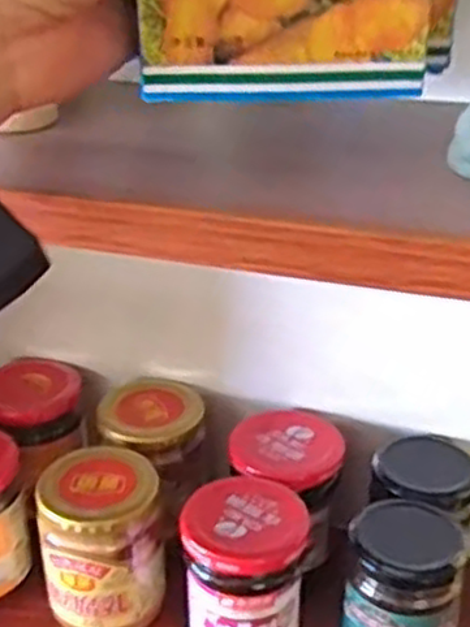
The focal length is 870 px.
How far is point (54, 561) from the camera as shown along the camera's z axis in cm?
45.6

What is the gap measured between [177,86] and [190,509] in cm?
21.8

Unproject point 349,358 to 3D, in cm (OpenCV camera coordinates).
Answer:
(6.8, 2.7, 52.3)

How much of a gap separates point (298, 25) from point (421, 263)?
102 millimetres

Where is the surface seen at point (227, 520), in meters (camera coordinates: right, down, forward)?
(-0.004, 0.106, 0.442)

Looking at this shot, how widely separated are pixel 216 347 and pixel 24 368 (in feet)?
0.41

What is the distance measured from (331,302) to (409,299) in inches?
1.82

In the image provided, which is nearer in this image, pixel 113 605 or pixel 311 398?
pixel 113 605

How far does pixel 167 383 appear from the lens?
1.820 feet

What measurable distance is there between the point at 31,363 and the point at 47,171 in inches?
7.52

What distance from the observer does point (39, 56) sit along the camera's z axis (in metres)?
0.29

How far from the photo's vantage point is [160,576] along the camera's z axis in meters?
0.48

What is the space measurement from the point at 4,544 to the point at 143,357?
146 millimetres

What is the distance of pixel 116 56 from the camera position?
0.33 metres

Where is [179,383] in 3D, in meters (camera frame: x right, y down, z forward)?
(-0.036, 0.045, 0.553)

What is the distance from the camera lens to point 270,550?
0.43m

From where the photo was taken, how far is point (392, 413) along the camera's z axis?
51.4cm

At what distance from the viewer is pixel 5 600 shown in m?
0.50

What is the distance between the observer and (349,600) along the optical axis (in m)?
0.44
